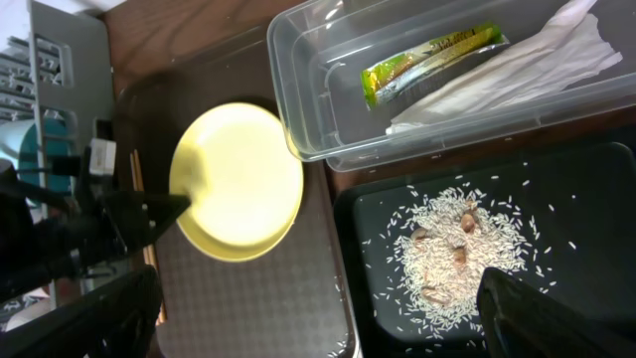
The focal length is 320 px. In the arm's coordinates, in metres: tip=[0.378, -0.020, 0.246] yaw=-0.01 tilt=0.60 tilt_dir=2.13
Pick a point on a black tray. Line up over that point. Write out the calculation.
Black tray: at (583, 168)
Going straight down, the gripper lands at: (399, 227)
Offset right in the image ≈ 0.156 m
Offset up in the image ≈ 0.057 m
Image right, in the arm's axes = (cos(yaw), sin(yaw)) = (cos(-0.01), sin(-0.01)) = (1.000, -0.010)
Image up, in the arm's axes = (-sin(yaw), cos(yaw)) = (0.010, 1.000)
Move = offset right * image right + offset up * image up = 0.156 * (1.000, -0.010) + 0.057 * (0.010, 1.000) = (0.157, 0.055) m
Goal = tip + move = (0.378, -0.020) + (0.157, 0.055) = (0.535, 0.035) m
Distance to move = sqrt(0.157^2 + 0.055^2) = 0.166 m
Lined up already (within 0.02 m)? 0.166 >= 0.02, so no
